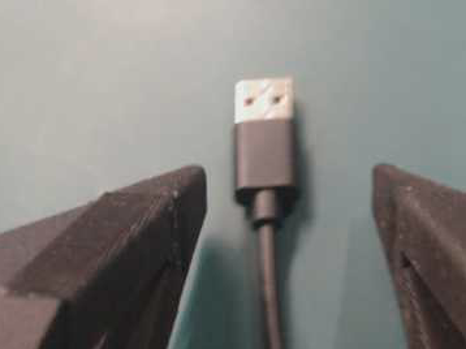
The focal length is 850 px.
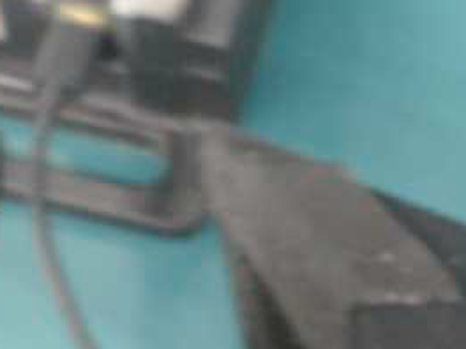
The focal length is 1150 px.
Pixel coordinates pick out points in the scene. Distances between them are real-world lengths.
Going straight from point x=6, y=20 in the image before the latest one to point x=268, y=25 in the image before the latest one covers 67 mm.
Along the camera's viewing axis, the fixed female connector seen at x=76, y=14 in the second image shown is 271 mm out.
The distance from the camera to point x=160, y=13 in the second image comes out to 271 mm.
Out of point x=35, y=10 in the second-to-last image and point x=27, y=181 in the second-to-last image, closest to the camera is point x=27, y=181 in the second-to-last image.
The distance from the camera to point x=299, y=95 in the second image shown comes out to 324 mm.
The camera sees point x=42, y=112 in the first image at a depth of 195 mm.
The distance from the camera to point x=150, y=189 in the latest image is 287 mm.
